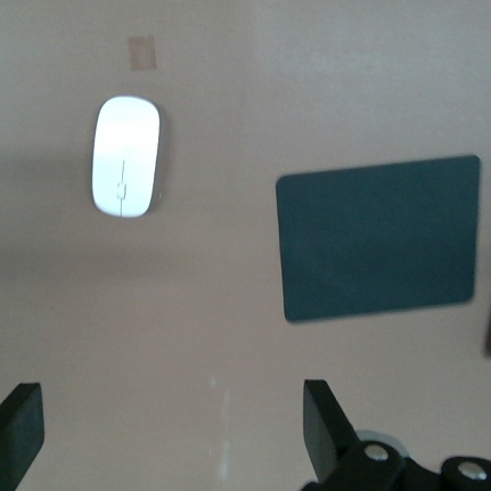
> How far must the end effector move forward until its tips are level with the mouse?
256 mm
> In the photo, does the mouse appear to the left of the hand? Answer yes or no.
yes
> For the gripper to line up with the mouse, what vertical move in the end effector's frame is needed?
100 mm up
